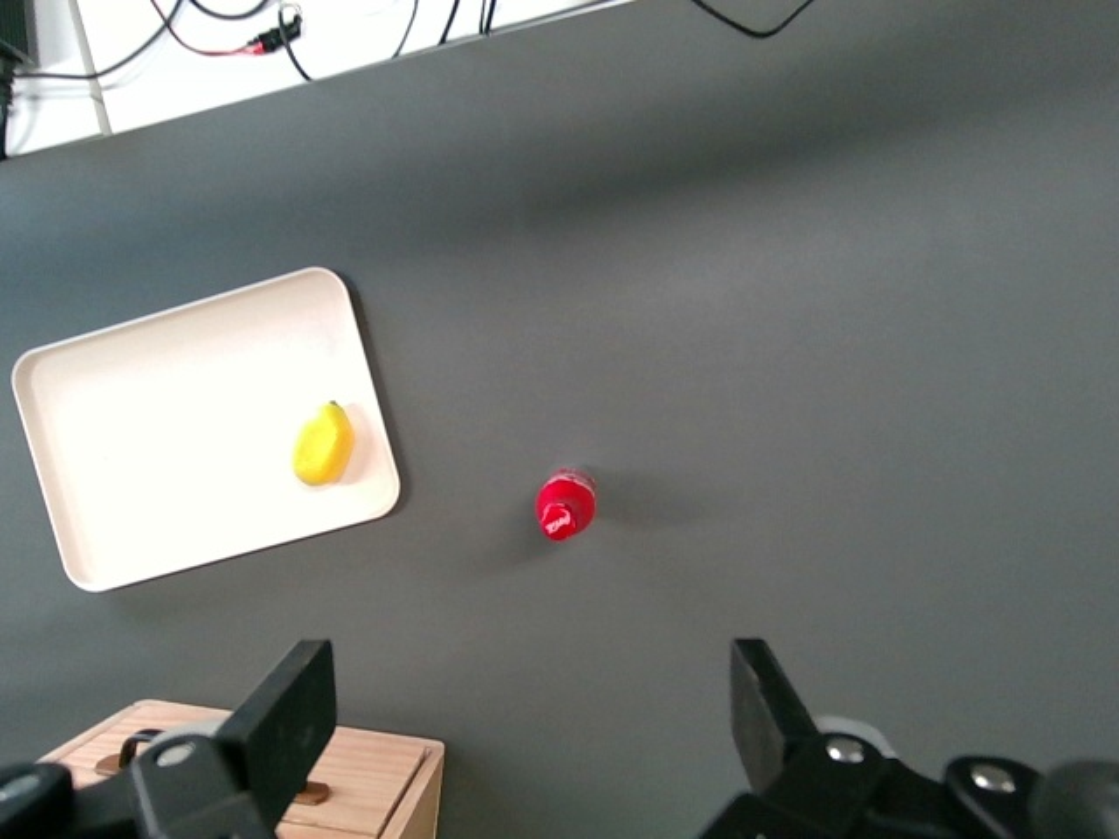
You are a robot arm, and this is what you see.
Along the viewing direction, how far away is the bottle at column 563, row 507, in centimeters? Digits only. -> 53.1
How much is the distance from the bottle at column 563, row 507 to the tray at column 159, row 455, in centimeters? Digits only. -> 46.0
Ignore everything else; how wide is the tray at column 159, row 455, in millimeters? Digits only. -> 372
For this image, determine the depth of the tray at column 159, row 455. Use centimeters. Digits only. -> 70.3
